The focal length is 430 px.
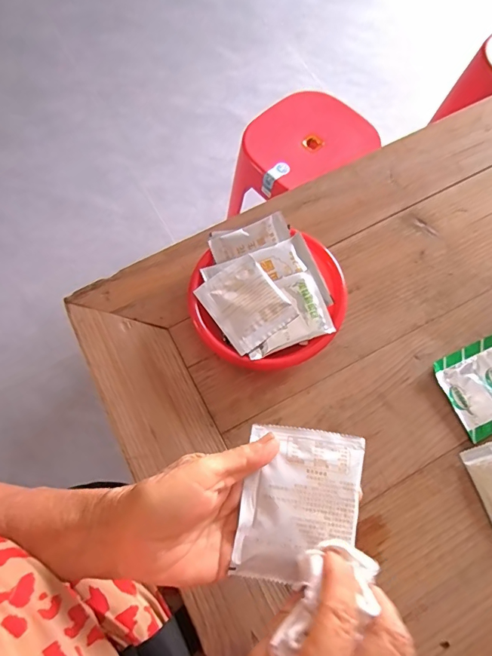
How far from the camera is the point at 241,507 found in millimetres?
278

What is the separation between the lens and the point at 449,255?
431 millimetres

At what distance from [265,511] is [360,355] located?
0.179m

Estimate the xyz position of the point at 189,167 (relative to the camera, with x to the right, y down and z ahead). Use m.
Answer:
(-0.198, -0.566, 1.513)

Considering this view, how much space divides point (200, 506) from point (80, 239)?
1351 millimetres

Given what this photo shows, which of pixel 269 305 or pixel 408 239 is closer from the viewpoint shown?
pixel 269 305

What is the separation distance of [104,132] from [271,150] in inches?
32.22

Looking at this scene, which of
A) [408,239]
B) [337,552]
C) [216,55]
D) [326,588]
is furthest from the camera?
[216,55]

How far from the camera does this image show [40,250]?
55.04 inches

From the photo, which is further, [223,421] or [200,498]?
[223,421]

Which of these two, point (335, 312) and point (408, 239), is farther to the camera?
point (408, 239)

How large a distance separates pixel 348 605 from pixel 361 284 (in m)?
0.279

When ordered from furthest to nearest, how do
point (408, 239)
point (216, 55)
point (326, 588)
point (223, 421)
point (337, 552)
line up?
point (216, 55) → point (408, 239) → point (223, 421) → point (337, 552) → point (326, 588)

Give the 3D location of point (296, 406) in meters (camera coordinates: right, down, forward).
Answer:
(0.045, 0.070, 0.385)

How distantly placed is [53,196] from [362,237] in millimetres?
1334

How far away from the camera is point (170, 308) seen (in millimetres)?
424

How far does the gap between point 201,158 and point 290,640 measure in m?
1.508

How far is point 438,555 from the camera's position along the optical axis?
0.337m

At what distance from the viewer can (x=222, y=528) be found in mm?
276

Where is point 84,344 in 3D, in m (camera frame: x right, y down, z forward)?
(-0.157, 0.017, 0.419)

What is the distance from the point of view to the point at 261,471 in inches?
11.17

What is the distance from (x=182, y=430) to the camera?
37.8 centimetres

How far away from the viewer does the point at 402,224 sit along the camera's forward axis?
0.447 metres
